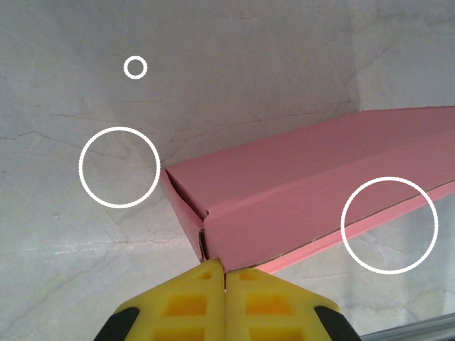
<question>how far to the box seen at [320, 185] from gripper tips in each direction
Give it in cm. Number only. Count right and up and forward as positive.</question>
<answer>+4.7, +0.6, +5.2</answer>
